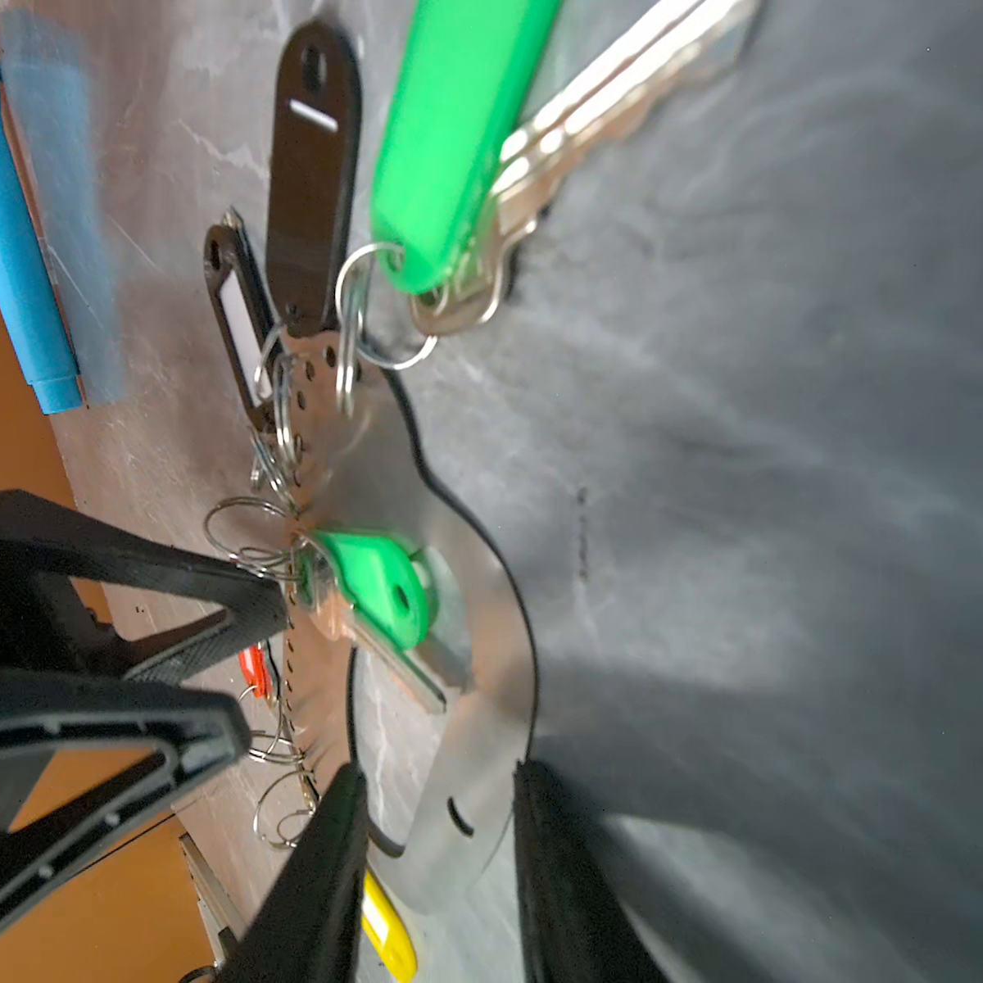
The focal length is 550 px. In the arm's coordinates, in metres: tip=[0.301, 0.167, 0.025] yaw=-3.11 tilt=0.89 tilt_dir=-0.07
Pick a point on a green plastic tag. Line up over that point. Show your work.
Green plastic tag: at (472, 52)
Where the gripper would land: (490, 746)
Offset right in the picture ~ -0.004 m
Offset up in the picture ~ 0.101 m
Picture right, in the arm's axes = (cos(yaw), sin(yaw)) = (cos(-3.11), sin(-3.11)) = (-1.000, -0.032)
Picture up, in the arm's axes = (-sin(yaw), cos(yaw)) = (0.032, -1.000)
Move = offset right * picture right + offset up * picture up = -0.004 * (-1.000, -0.032) + 0.101 * (0.032, -1.000) = (0.007, -0.101) m
Goal = tip + move = (0.301, 0.167) + (0.007, -0.101) = (0.308, 0.066) m
Length of the move = sqrt(0.007**2 + (-0.101)**2) = 0.101 m
Lined up before the move (within 0.02 m)? 0.101 >= 0.02, so no
